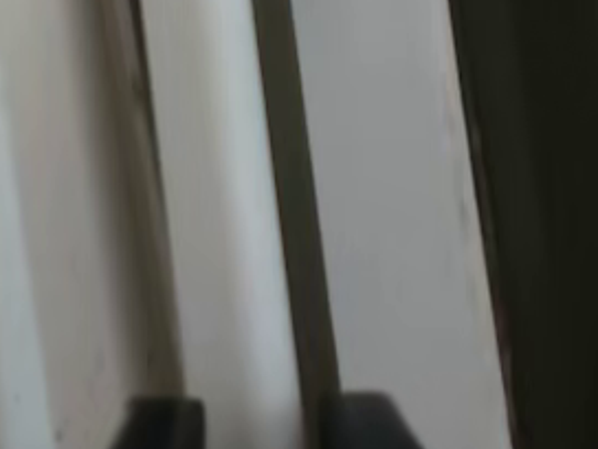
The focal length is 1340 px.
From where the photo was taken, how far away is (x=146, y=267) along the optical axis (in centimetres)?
19.1

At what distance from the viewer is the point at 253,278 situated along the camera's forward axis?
4.39 inches

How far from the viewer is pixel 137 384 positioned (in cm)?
18.7

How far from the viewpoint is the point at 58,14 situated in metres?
0.184

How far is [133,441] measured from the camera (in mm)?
107
